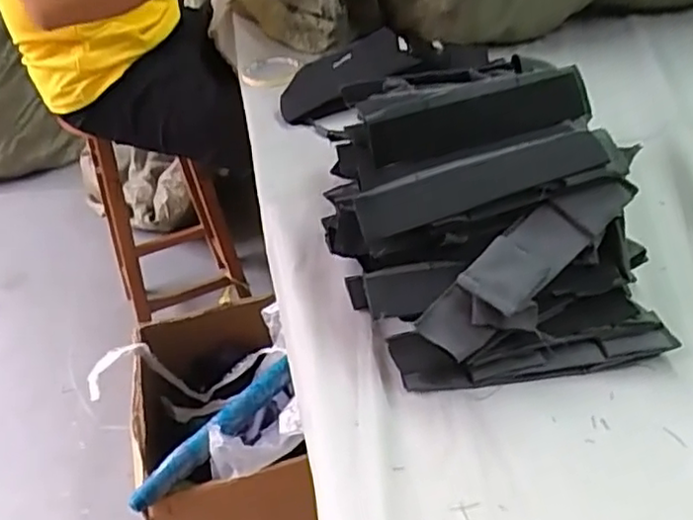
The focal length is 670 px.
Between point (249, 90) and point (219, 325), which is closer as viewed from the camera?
point (249, 90)

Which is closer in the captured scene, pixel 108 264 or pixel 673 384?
pixel 673 384

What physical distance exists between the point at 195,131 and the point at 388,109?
2.346ft

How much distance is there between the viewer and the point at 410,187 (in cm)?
52.5

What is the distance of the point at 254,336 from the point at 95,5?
662mm

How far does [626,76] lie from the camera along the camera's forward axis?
848 millimetres

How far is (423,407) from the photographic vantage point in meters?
0.485

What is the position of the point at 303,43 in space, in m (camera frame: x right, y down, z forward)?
(-0.071, -0.349, 1.080)

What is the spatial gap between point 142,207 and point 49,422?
0.642 metres

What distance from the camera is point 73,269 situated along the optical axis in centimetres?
183.2

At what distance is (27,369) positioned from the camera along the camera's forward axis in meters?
1.582

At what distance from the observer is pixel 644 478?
1.413 ft

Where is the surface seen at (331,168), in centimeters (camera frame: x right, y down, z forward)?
(-1.6, -9.9, 72.7)

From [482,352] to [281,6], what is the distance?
2.699 feet

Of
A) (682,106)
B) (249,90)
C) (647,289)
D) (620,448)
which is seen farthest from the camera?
(249,90)

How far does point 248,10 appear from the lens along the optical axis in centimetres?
125.6

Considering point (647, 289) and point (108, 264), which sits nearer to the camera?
point (647, 289)

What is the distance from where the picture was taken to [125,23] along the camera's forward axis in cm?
114.0

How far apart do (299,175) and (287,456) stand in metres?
0.451

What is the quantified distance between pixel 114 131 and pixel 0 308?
81.4cm

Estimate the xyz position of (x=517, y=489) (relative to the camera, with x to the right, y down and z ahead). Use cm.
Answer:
(10.9, 14.7, 43.1)

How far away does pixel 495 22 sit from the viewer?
3.159 ft

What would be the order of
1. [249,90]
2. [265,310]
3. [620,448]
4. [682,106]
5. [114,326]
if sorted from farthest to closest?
[114,326] → [265,310] → [249,90] → [682,106] → [620,448]
